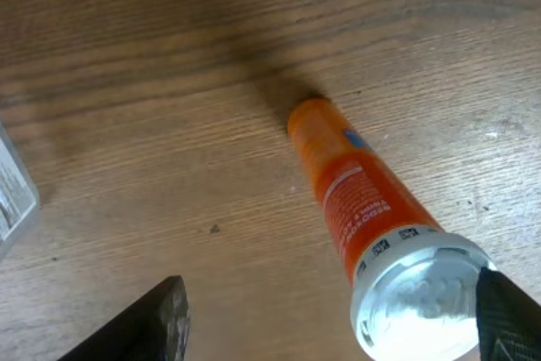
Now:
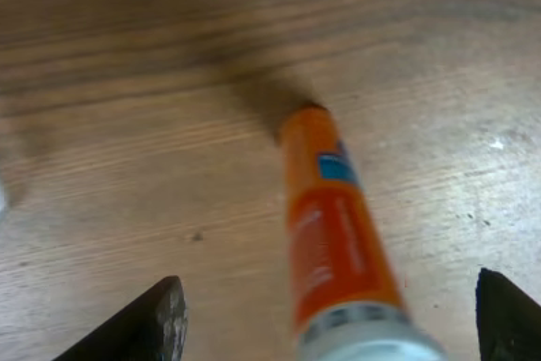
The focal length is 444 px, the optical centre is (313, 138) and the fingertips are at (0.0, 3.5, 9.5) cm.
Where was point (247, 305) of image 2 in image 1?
[261, 294]
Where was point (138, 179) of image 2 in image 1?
[159, 175]
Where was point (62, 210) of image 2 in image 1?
[89, 207]
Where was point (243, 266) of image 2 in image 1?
[257, 256]
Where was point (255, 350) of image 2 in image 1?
[270, 338]
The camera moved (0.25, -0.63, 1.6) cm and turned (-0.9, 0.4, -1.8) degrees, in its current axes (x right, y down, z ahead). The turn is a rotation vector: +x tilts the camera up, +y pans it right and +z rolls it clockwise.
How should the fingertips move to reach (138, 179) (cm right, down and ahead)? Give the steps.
Match in image 1: (159, 175)
Lens distortion: small
With the camera's turn undone = (159, 175) rotated by (0.9, -0.4, 1.8) degrees = (155, 163)
Shift in x = 155 - 138 = 17 px
Pixels from centre = 155 - 313 = -158 px
Depth = (focal length * move right - pixels from centre * move ahead) / shift = (444 * 0.25 - (-158) * 1.6) / 17 = (111 - (-252.8)) / 17 = 363.8 / 17 = 21.4 cm
Right of the camera = (x - centre x) * depth / focal length = (138 - 313) * 21.4 / 444 = -8.4 cm
Down from the camera = (y - centre y) * depth / focal length = (179 - 138) * 21.4 / 444 = 2.0 cm
From the fingertips = (right, down, depth) - fingertips = (-8.4, 2.0, 21.4) - (0.0, 3.5, 9.5) = (-8.4, -1.5, 11.9) cm
Between the fingers? no
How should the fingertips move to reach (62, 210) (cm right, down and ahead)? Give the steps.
Match in image 1: (89, 207)
Lens distortion: small
With the camera's turn undone = (89, 207) rotated by (0.9, -0.4, 1.8) degrees = (84, 193)
Shift in x = 84 - 62 = 22 px
Pixels from centre = 84 - 313 = -229 px
Depth = (focal length * move right - pixels from centre * move ahead) / shift = (444 * 0.25 - (-229) * 1.6) / 22 = (111 - (-366.4)) / 22 = 477.4 / 22 = 21.7 cm
Right of the camera = (x - centre x) * depth / focal length = (62 - 313) * 21.7 / 444 = -12.3 cm
Down from the camera = (y - centre y) * depth / focal length = (210 - 138) * 21.7 / 444 = 3.5 cm
From the fingertips = (right, down, depth) - fingertips = (-12.3, 3.5, 21.7) - (0.0, 3.5, 9.5) = (-12.3, 0.0, 12.2) cm
Between the fingers? no
